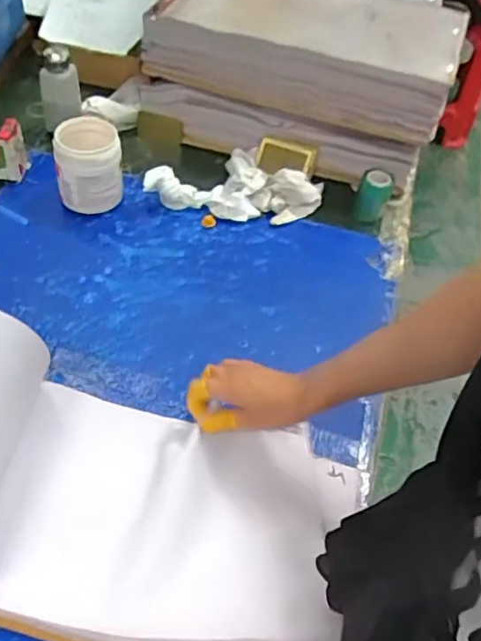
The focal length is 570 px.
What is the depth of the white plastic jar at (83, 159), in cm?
86.4
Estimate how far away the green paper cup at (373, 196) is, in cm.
90.3
